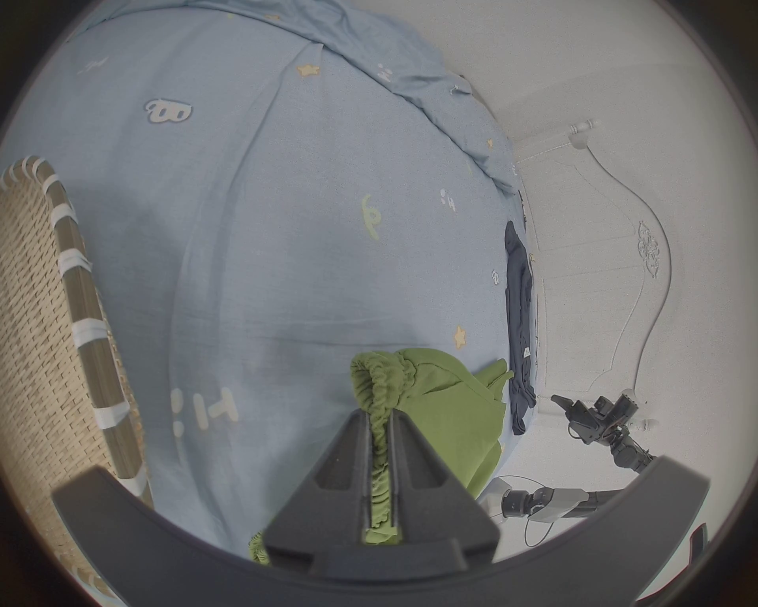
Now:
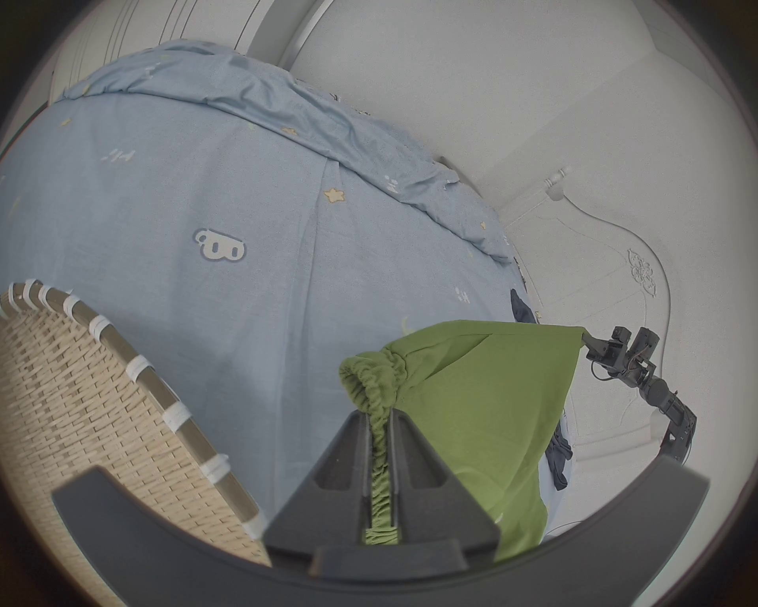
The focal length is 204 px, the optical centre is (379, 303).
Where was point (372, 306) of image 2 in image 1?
[327, 174]
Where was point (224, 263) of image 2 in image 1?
[168, 125]
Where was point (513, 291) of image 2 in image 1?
[510, 223]
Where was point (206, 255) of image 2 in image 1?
[152, 119]
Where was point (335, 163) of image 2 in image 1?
[319, 45]
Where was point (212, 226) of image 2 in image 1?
[164, 96]
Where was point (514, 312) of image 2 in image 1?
[506, 242]
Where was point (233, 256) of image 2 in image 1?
[178, 118]
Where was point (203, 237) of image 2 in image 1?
[153, 106]
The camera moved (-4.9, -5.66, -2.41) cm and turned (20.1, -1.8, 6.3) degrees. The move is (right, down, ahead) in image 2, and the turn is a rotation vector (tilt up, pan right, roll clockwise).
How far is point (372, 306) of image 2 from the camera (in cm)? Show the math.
In image 1: (327, 174)
Lens distortion: too large to triangulate
Estimated depth ≈ 24.1 cm
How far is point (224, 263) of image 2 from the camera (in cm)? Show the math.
In image 1: (168, 125)
Lens distortion: too large to triangulate
Estimated depth ≈ 15.5 cm
